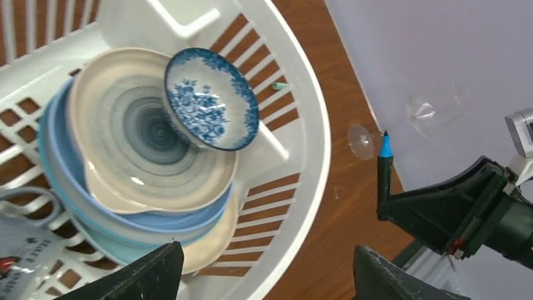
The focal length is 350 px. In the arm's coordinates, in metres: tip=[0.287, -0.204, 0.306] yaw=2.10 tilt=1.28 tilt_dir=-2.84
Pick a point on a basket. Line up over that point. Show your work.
Basket: pixel (308, 155)
Going straight down, the gripper lands at: (108, 292)
Offset right in the picture ≈ 0.166 m
Offset up in the picture ≈ 0.158 m
Picture right, in the arm's axes = (cos(yaw), sin(yaw)) = (cos(2.10), sin(2.10)) = (-0.505, 0.863)
Picture up, in the arm's axes = (-sin(yaw), cos(yaw)) = (-0.863, -0.505)
Move = offset right × picture right + offset up × picture up = 0.166 × (-0.505, 0.863) + 0.158 × (-0.863, -0.505) = (-0.220, 0.063) m
New position = tip + move = (0.287, -0.204) + (-0.220, 0.063) = (0.067, -0.141) m
Length of the move = √((-0.220)² + 0.063²) = 0.229 m
Lined up to begin with (within 0.02 m)? 0.229 ≥ 0.02, so no
